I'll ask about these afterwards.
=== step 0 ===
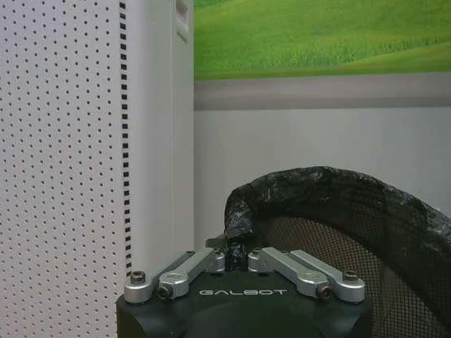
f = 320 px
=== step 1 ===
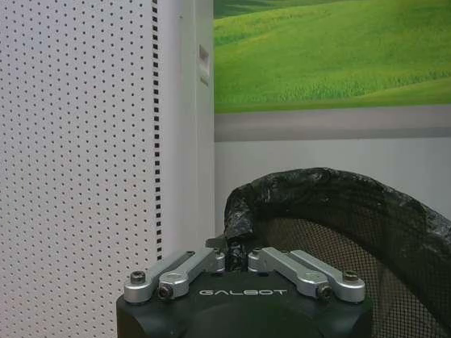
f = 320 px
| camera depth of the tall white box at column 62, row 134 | 20.3in. |
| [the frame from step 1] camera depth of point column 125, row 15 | 19.0in. |
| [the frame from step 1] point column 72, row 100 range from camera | 20.1in. |
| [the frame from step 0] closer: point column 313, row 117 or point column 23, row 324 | Point column 23, row 324. |
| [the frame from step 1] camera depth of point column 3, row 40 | 20.9in. |
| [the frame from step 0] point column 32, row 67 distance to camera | 18.0in. |
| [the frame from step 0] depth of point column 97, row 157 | 17.9in. |
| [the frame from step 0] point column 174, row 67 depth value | 22.3in. |
